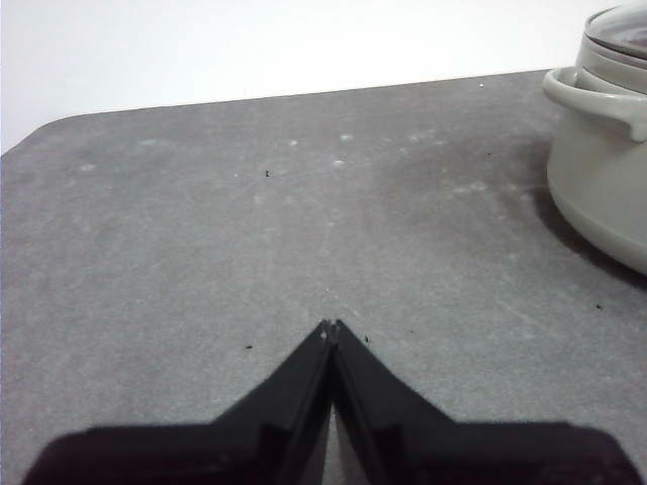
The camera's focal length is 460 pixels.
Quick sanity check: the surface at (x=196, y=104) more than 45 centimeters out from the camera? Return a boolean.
true
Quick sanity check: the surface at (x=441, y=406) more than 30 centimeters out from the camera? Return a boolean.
false
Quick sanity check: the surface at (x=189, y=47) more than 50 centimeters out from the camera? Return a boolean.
true
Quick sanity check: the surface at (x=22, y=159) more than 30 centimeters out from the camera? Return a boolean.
true
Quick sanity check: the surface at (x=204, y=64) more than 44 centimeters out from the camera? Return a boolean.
true
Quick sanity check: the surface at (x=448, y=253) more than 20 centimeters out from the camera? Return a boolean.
true
